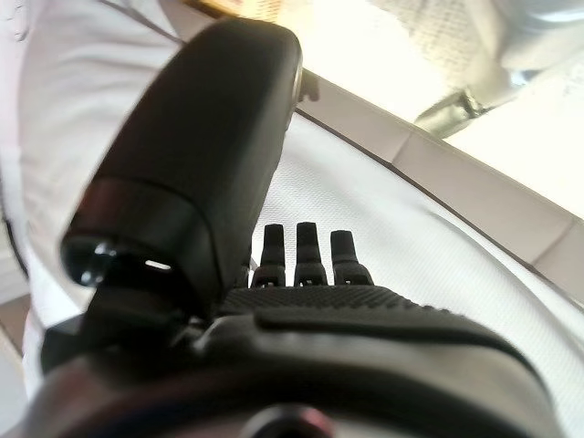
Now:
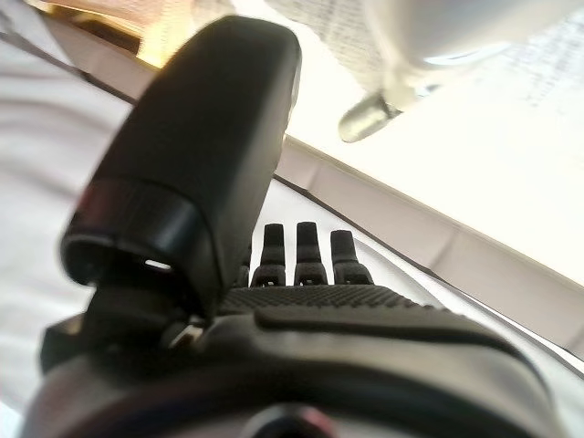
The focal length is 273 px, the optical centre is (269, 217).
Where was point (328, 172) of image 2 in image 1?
[420, 143]
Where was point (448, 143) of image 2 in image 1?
[571, 125]
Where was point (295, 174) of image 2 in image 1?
[381, 147]
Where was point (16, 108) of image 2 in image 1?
[130, 70]
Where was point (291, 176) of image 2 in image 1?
[377, 149]
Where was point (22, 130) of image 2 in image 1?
[133, 89]
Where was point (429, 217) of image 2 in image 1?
[540, 204]
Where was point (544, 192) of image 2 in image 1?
out of view
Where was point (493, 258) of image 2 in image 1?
out of view
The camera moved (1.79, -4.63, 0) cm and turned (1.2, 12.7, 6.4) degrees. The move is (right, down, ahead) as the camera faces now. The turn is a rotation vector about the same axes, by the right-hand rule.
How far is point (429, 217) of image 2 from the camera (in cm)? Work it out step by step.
In image 1: (540, 204)
Lens distortion: small
Corrected for the turn = (540, 204) rotated by (-1.2, -12.7, -6.4) degrees = (438, 189)
Shift in y = 189 - 217 = -28 px
Pixels from centre = 189 - 217 = -28 px
Depth = (focal length · move down - pixels from centre · move ahead) / shift = (273 · (-4.63) - (-28) · 0) / (-28) = (-1263.99 - 0) / (-28) = -1263.99 / (-28) = 45.1 cm
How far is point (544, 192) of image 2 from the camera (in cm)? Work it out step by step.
In image 1: out of view, so can't triangulate
Depth ≈ 54.3 cm
